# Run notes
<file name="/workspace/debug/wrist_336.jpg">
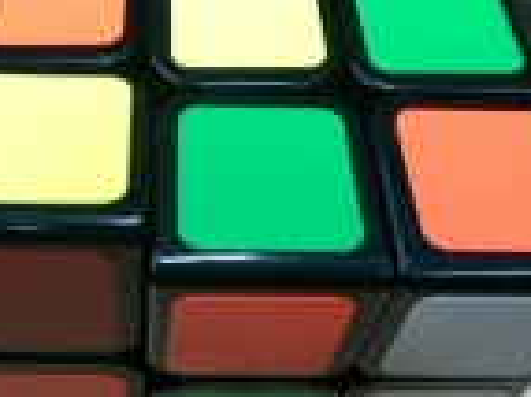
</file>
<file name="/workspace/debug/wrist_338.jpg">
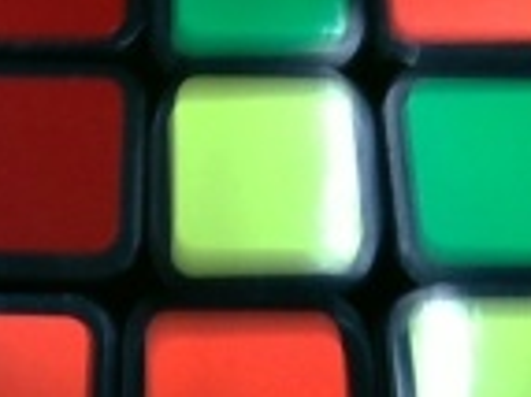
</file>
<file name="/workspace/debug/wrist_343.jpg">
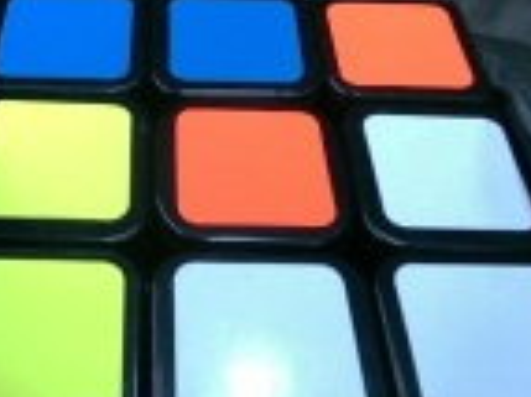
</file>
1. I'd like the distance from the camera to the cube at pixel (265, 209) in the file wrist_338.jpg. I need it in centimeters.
5.8 cm
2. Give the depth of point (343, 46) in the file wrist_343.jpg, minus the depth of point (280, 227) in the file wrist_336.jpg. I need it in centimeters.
2.0 cm
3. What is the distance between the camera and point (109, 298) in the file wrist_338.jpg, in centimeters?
5.7 cm
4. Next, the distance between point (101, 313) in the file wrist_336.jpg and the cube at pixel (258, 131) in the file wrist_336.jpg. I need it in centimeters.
2.4 cm
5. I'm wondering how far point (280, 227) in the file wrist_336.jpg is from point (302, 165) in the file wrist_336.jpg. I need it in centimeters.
0.7 cm
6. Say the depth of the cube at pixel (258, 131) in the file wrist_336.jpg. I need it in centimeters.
7.9 cm
